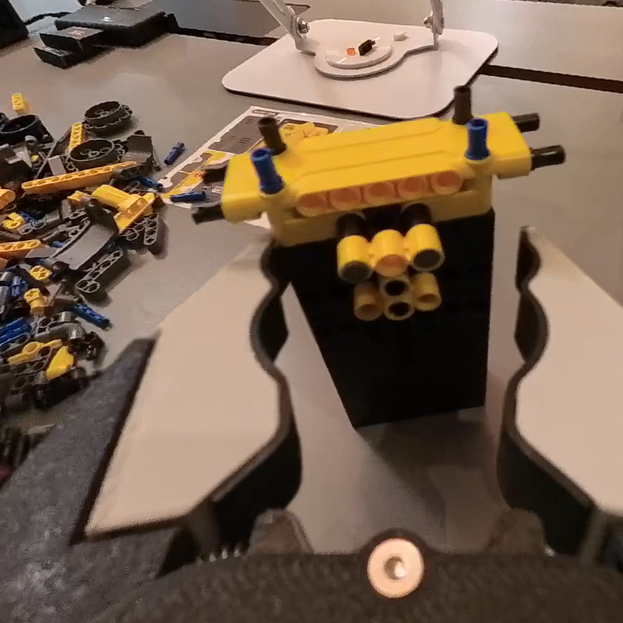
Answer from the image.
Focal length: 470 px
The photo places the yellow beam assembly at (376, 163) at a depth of 10.8 centimetres.
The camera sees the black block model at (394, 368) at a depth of 16.2 centimetres.
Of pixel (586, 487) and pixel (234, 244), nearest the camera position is pixel (586, 487).
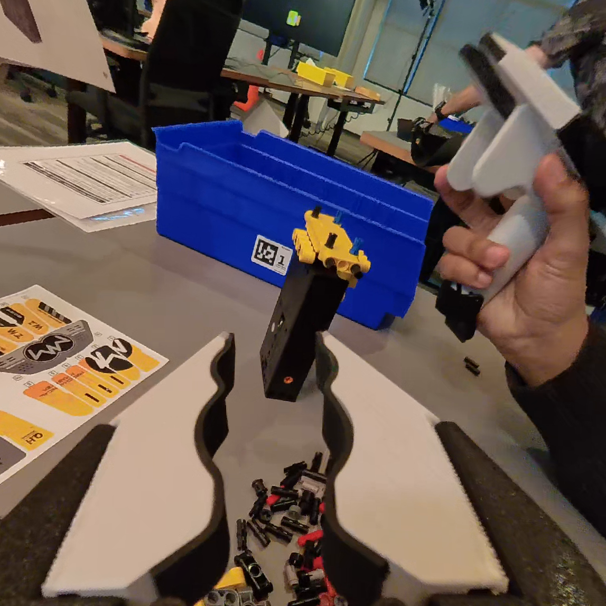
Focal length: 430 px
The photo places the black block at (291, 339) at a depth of 28.4 centimetres.
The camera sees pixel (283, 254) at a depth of 44.9 centimetres.
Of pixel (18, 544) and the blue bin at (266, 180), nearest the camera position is pixel (18, 544).
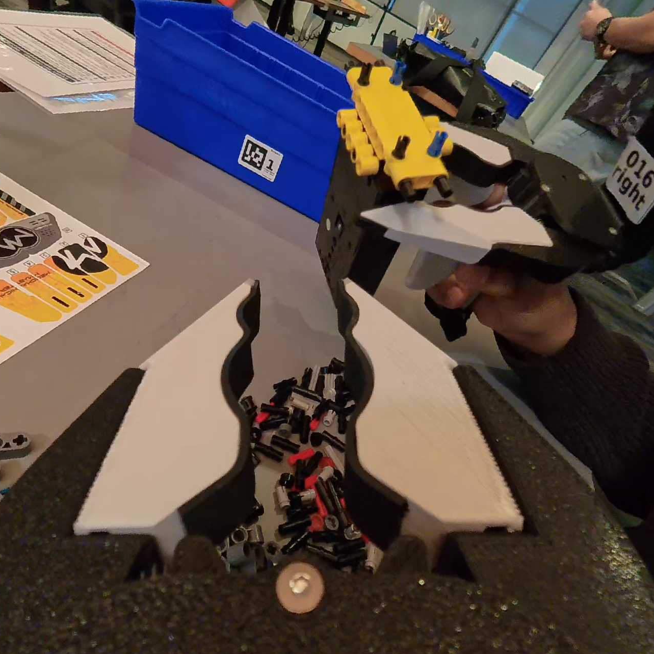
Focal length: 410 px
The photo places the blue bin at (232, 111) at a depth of 37.2 centimetres.
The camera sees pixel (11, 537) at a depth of 5.8 centimetres.
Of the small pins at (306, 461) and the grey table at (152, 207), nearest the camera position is the small pins.
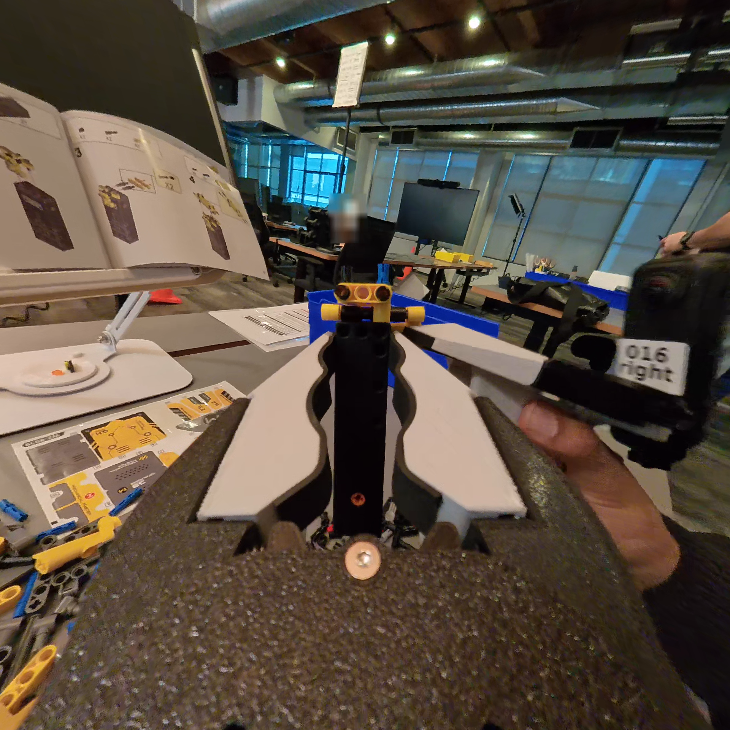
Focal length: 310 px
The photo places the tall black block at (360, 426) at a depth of 13.5 centimetres.
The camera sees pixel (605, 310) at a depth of 138.2 centimetres.
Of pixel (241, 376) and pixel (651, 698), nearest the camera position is pixel (651, 698).
